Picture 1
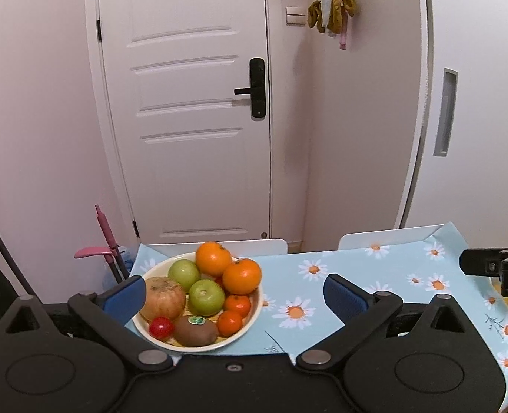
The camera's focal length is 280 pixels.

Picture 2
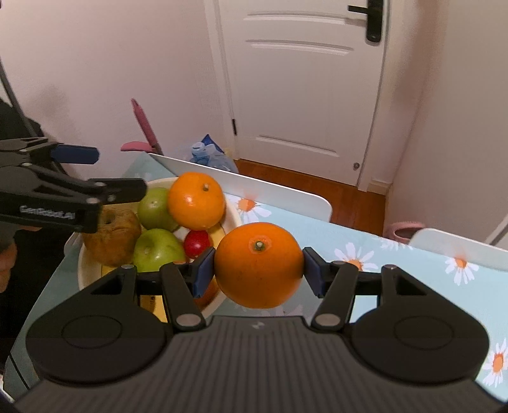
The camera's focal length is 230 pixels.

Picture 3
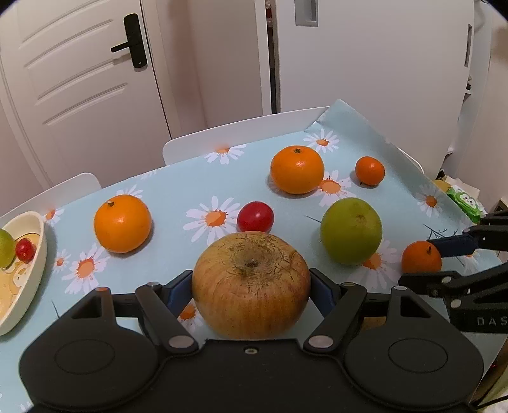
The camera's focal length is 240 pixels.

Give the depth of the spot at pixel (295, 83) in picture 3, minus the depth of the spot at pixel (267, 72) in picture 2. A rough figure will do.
-66 cm
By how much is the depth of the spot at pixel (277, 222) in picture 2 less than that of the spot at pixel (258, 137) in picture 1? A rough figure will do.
101 cm
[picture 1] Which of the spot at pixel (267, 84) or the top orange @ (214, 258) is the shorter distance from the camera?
the top orange @ (214, 258)
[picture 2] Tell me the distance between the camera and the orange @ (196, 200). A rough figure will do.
around 22 cm
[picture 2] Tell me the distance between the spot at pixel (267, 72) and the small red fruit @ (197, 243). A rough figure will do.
around 102 cm
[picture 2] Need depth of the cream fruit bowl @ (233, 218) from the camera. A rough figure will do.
around 24 cm
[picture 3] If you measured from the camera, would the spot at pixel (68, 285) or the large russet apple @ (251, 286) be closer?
the large russet apple @ (251, 286)
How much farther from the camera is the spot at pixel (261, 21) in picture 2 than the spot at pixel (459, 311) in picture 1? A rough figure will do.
77 cm
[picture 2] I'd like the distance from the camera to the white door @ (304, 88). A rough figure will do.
around 102 cm
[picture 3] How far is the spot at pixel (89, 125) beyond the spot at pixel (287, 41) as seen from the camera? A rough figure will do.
around 58 cm
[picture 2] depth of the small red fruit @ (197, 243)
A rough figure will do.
around 23 cm
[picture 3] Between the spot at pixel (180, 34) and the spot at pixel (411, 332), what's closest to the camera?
the spot at pixel (411, 332)
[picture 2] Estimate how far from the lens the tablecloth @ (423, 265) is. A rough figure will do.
around 21 cm
